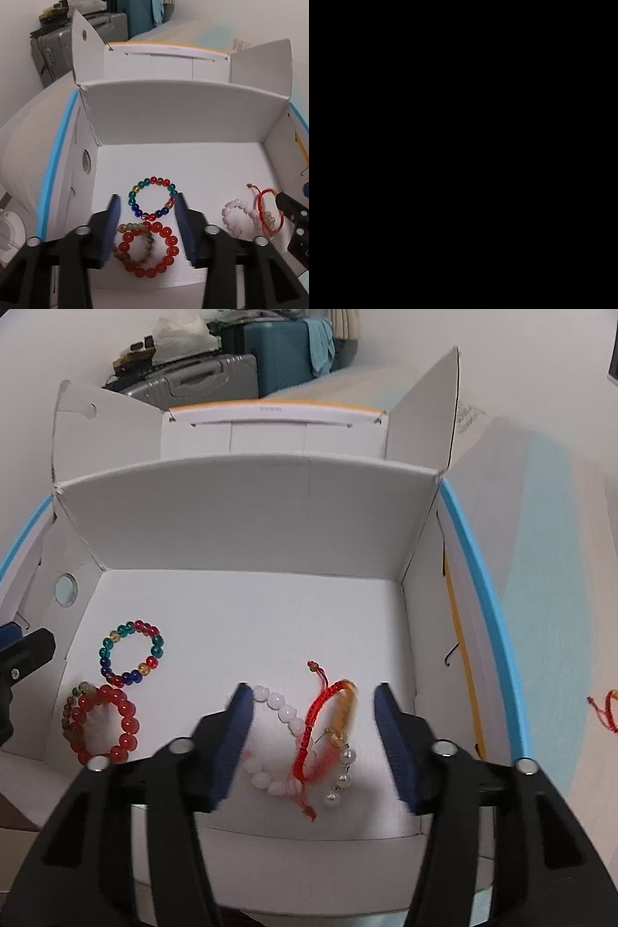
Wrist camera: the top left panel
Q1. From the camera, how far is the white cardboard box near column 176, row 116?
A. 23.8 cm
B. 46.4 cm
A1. A. 23.8 cm

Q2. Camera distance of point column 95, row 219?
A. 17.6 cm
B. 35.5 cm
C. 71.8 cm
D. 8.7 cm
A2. D. 8.7 cm

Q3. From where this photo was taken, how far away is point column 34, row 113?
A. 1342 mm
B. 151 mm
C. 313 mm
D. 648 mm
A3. C. 313 mm

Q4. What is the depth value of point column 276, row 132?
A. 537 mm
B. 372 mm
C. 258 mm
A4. C. 258 mm

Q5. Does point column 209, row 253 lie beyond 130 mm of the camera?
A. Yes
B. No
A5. B. No

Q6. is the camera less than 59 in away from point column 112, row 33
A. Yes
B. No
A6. A. Yes

